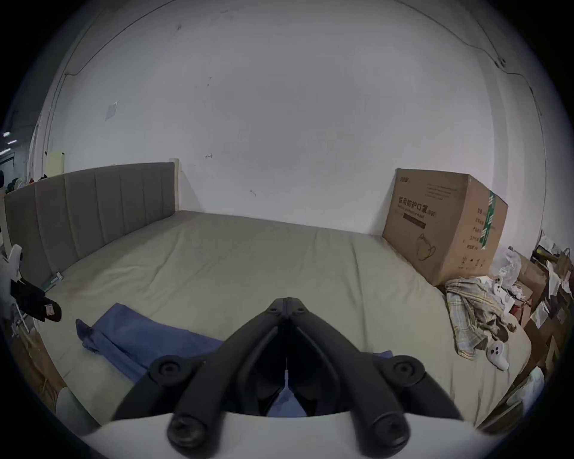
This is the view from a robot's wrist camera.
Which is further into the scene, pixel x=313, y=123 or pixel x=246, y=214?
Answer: pixel x=246, y=214
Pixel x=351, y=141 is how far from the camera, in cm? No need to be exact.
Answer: about 91 centimetres
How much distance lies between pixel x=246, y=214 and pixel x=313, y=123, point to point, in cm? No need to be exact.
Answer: about 72 centimetres
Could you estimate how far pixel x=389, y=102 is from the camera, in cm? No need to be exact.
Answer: about 78 centimetres
